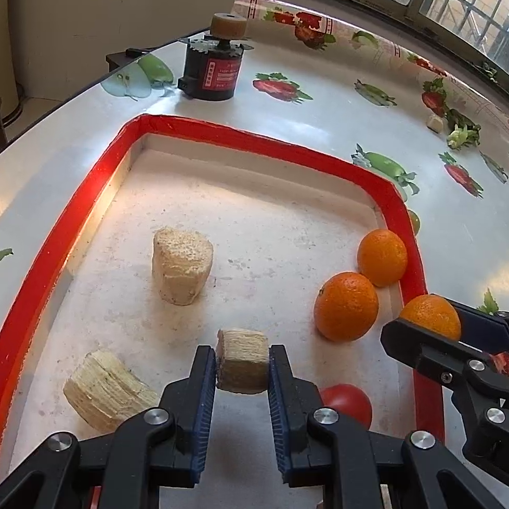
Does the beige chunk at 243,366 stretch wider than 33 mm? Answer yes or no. no
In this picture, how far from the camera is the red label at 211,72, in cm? about 26.7 cm
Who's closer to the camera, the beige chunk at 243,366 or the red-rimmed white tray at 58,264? the beige chunk
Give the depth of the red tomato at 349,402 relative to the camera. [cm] about 12.4 cm
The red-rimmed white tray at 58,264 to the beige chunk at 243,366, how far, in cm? about 10.4 cm
